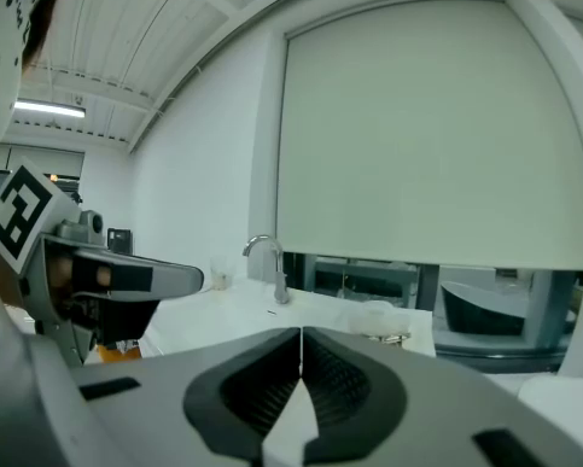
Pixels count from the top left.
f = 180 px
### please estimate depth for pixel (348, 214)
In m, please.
0.768 m

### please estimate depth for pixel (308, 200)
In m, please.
0.882 m

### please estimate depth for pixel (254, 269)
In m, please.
0.908 m

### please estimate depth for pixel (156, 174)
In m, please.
1.773 m

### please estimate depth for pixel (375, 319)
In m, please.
0.406 m

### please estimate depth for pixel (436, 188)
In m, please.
0.562 m

